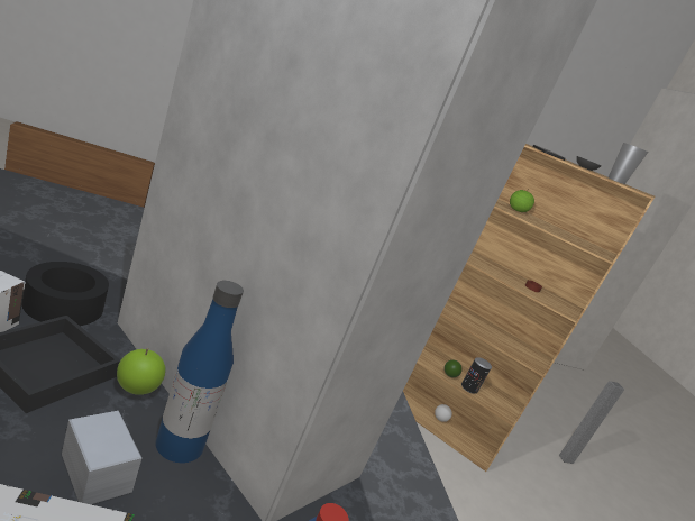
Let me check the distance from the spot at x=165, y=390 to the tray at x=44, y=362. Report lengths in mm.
161 mm
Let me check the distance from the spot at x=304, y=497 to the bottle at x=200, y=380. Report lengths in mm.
194 mm
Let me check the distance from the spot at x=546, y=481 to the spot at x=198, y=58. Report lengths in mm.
1975 mm
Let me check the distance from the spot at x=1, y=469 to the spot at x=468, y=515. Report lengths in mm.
1492 mm
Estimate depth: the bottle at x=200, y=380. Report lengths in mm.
577 mm
